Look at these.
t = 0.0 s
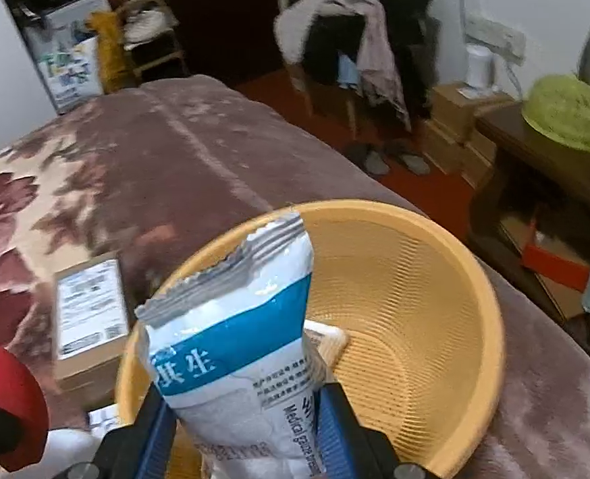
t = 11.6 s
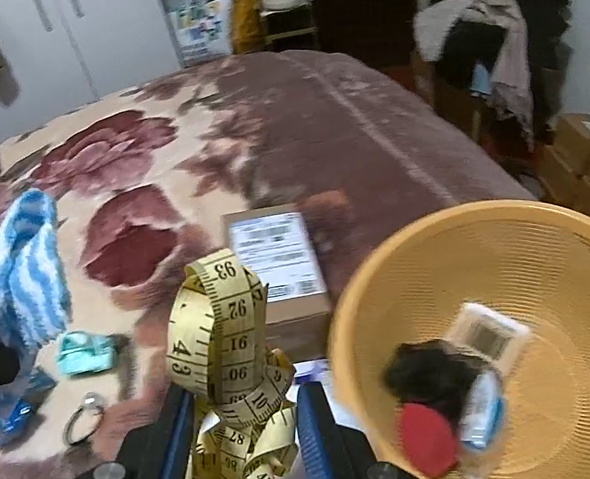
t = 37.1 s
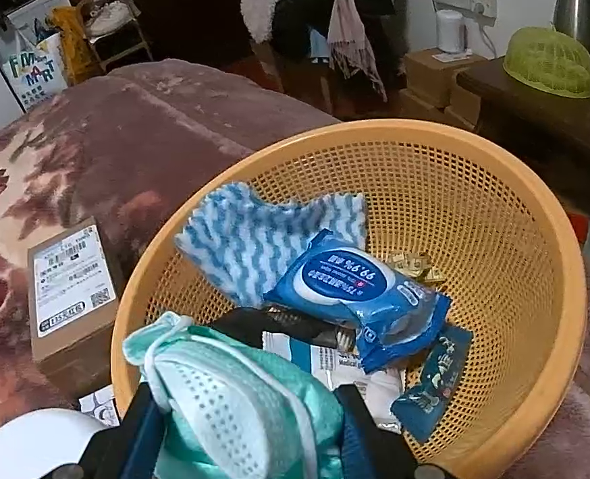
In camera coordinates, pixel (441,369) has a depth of 237 mm.
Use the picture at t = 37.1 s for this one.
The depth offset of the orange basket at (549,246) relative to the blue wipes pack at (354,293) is -60 mm.
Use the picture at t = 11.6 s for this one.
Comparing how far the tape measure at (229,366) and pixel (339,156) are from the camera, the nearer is the tape measure at (229,366).
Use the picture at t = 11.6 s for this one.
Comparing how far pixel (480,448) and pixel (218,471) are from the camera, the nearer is pixel (218,471).
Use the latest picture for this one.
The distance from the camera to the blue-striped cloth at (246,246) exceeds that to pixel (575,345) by 171 mm.
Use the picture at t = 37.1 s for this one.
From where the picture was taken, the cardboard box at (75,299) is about 307 mm away.
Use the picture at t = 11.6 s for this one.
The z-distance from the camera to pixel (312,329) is 355 mm.
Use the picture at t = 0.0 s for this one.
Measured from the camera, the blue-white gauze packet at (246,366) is 101 mm away.
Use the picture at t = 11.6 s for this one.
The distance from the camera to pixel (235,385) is 110 mm.
